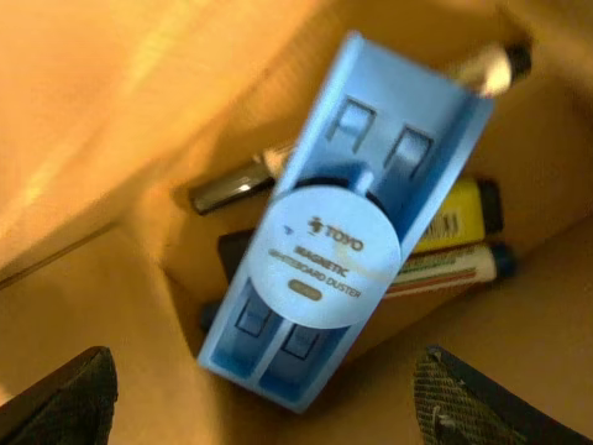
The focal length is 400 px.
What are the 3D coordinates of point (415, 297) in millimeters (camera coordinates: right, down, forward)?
(54, 34, 187)

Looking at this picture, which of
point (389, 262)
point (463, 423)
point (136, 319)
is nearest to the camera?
point (463, 423)

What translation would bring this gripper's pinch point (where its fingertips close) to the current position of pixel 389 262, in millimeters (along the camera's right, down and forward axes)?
(39, -20, 46)

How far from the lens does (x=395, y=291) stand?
0.578 feet

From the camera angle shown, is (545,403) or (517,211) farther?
(517,211)

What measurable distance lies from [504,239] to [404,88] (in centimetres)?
8.3

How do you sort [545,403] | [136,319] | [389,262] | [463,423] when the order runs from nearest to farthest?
[463,423], [545,403], [389,262], [136,319]

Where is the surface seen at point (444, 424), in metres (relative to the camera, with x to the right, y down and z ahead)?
(0.030, 0.041, 0.083)

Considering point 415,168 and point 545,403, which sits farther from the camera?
point 415,168

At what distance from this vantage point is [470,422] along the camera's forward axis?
0.240 ft

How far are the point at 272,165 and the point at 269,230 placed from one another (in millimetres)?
34

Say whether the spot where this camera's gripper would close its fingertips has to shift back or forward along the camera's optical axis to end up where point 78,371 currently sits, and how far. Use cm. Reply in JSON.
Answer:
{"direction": "back", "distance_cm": 1.9}

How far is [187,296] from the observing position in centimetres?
19.7

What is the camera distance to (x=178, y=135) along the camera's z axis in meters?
0.149

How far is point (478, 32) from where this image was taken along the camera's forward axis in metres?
0.152

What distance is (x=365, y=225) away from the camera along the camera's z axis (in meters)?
0.137

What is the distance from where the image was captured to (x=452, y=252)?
17.0cm

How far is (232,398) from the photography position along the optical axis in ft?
0.586

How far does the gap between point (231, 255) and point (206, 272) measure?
2.6 cm

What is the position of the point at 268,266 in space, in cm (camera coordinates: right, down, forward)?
(-1.0, 1.6, 14.5)

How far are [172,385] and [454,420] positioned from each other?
4.49 inches

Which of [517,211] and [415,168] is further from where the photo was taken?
[517,211]

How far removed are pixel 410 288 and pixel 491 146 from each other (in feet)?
0.215

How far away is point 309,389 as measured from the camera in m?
0.171

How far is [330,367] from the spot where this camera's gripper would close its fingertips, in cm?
7.7

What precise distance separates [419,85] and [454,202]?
48mm

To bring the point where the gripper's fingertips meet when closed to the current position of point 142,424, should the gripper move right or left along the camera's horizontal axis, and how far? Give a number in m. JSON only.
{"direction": "left", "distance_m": 0.046}
